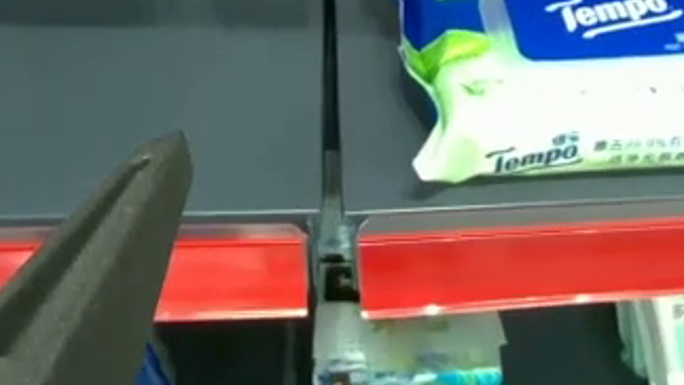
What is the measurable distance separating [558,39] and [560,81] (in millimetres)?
23

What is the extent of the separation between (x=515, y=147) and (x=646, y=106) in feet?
0.187

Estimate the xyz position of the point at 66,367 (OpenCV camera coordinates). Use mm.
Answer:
(-31, 20, 81)

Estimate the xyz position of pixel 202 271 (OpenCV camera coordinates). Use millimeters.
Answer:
(-58, 33, 298)

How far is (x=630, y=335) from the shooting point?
26.02 inches

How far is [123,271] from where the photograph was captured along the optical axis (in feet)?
0.316

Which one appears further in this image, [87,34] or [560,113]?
[87,34]

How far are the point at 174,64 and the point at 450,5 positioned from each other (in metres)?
0.146

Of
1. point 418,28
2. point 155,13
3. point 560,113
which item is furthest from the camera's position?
point 155,13

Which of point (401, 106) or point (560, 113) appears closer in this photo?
point (560, 113)

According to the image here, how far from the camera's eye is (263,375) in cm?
69.7

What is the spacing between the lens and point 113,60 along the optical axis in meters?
0.368

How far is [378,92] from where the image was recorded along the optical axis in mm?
349

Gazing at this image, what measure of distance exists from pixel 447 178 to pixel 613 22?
102 millimetres

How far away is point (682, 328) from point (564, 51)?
1.424 feet

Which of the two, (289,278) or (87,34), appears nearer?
(289,278)

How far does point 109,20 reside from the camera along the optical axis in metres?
0.390

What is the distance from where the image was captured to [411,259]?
295 millimetres

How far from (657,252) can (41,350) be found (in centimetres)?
27.8

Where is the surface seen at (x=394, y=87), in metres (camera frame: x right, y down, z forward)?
(0.028, -0.054, 0.351)

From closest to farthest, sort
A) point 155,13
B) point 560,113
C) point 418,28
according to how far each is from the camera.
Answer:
point 560,113
point 418,28
point 155,13

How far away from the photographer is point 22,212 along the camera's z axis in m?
0.303

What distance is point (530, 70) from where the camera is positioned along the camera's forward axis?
11.04 inches
